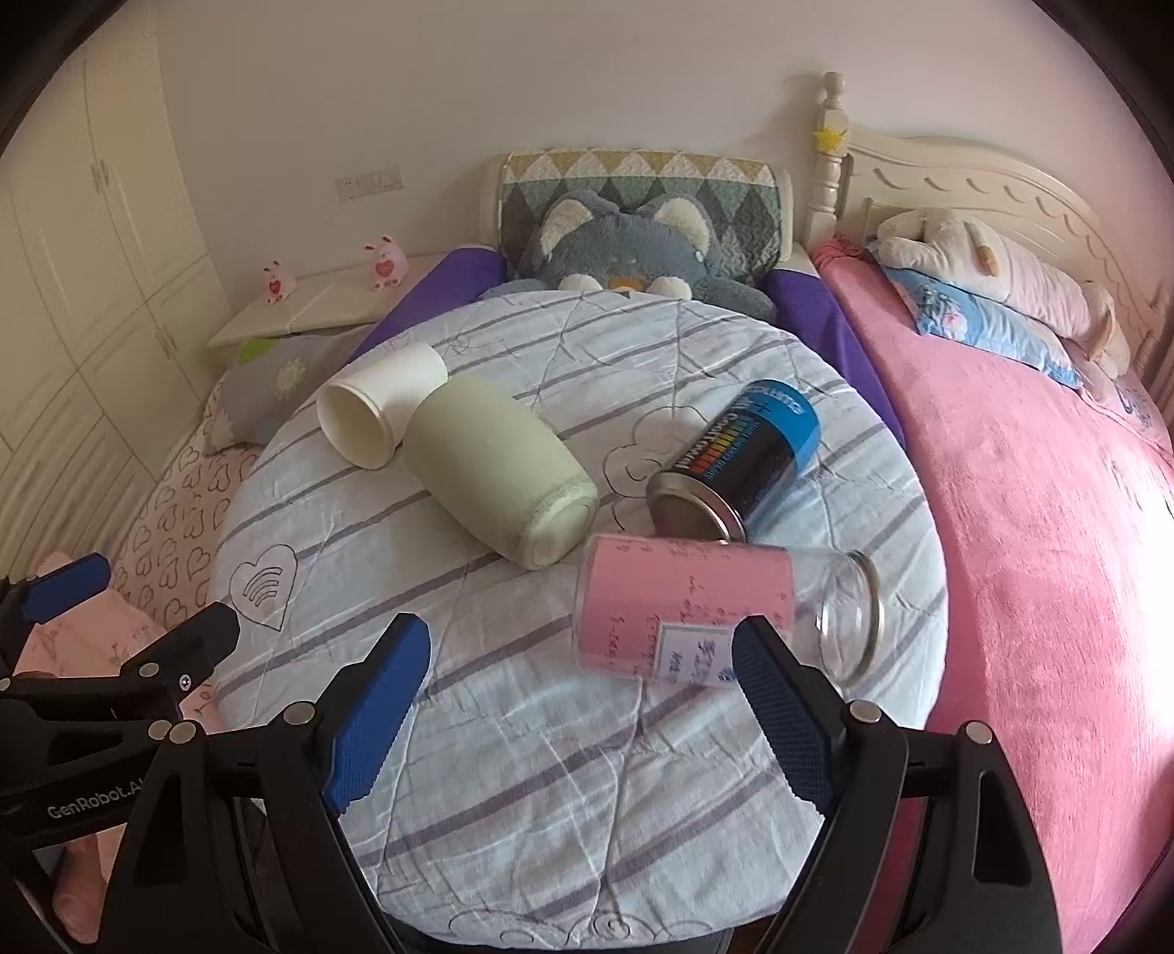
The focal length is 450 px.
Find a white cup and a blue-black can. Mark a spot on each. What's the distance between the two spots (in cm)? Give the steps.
White cup: at (368, 402), depth ≈ 27.1 cm
Blue-black can: at (752, 452), depth ≈ 22.5 cm
Difference in the image plane ≈ 23.3 cm
Depth difference = 27.1 - 22.5 = 4.6 cm
Total distance = sqrt(difference in the image plane^2 + depth difference^2) = sqrt(23.3^2 + 4.6^2) = 23.7 cm
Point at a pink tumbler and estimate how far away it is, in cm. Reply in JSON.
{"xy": [658, 607], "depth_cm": 17.4}
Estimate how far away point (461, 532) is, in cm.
27.8
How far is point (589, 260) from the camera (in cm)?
84.2
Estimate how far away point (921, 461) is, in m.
0.513
